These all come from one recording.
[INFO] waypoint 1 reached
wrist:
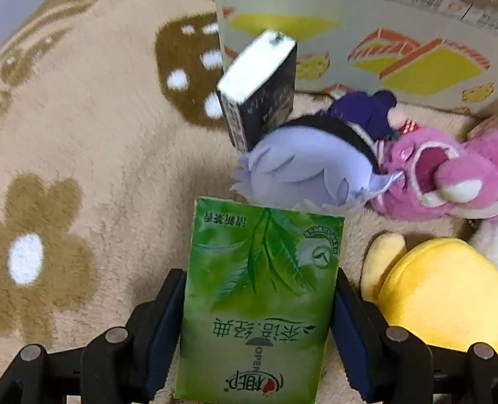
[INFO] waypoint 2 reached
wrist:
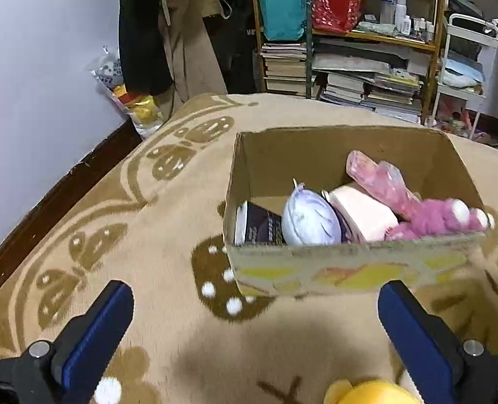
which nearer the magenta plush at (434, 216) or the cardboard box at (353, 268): the magenta plush
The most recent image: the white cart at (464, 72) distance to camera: 835 mm
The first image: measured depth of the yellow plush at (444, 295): 126 mm
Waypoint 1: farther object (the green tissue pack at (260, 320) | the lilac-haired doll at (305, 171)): the lilac-haired doll
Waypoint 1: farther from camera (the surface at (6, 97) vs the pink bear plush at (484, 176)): the surface at (6, 97)
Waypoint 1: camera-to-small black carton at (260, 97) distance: 139 mm
